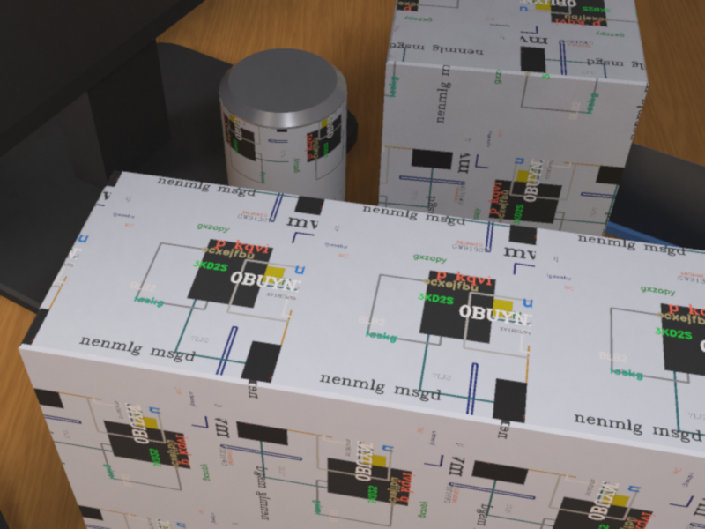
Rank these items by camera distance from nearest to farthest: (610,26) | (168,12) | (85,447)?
1. (85,447)
2. (610,26)
3. (168,12)

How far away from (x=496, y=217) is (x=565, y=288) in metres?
0.160

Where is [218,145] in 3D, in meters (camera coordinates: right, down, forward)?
(-0.078, -0.070, 0.553)

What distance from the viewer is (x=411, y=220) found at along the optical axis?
0.761 ft

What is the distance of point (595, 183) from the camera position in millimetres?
357

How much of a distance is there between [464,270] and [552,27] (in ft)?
0.523

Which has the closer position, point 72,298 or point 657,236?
point 72,298

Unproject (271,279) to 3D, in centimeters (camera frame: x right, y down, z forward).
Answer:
(-1.9, 0.4, 21.8)

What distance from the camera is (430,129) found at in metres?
0.347

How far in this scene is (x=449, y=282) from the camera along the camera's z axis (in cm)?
21.8

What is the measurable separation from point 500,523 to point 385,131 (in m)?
0.172

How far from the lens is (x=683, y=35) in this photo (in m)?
0.660

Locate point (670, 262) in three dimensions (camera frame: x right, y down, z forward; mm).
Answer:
(75, -1, 224)

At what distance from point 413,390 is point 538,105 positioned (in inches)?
6.64

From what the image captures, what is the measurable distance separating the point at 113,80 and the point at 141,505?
0.975 ft

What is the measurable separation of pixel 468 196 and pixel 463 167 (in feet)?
0.049

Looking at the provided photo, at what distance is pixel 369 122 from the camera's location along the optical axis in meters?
0.586

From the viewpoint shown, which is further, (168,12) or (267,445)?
(168,12)

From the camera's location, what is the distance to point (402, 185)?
0.369 metres

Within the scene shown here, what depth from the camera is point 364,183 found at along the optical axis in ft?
1.796

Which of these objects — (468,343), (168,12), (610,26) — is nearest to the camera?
(468,343)

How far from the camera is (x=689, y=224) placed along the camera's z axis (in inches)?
20.37
